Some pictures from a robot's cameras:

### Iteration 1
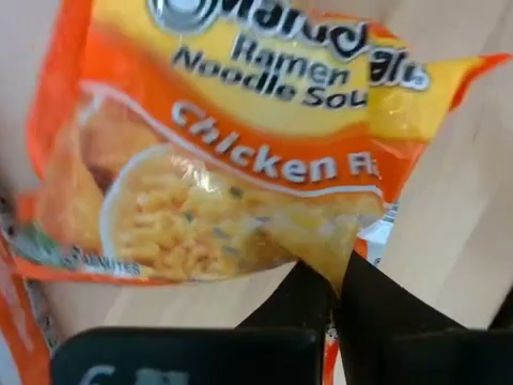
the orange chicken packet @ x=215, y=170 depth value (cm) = 10.4
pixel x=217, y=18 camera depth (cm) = 10.5
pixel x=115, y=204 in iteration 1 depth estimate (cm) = 10.9
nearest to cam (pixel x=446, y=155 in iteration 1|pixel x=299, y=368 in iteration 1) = pixel x=299, y=368 in iteration 1

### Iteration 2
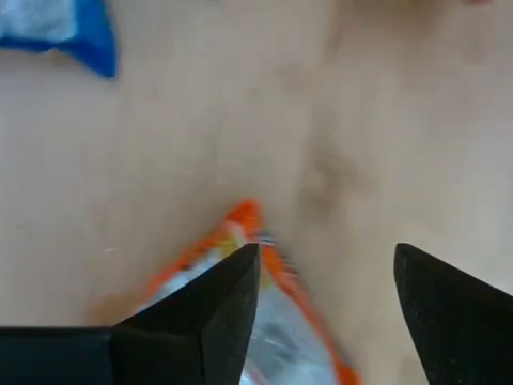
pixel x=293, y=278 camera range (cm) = 19.1
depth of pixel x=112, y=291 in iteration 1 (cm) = 14.8
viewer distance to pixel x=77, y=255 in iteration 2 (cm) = 17.9

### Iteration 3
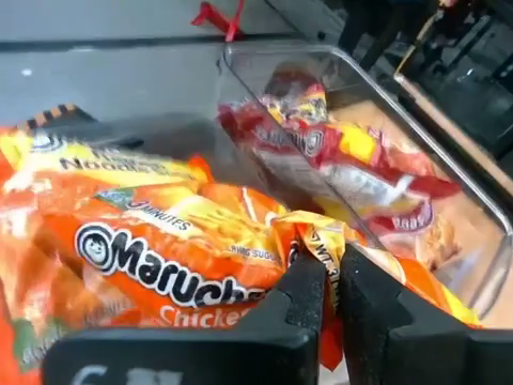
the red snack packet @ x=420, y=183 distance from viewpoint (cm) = 21.2
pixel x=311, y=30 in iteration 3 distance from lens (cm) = 280.9
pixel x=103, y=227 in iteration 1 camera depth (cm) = 11.0
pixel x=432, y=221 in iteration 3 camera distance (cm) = 25.2
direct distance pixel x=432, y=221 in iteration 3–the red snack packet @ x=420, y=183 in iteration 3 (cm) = 5.7
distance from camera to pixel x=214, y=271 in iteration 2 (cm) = 8.5
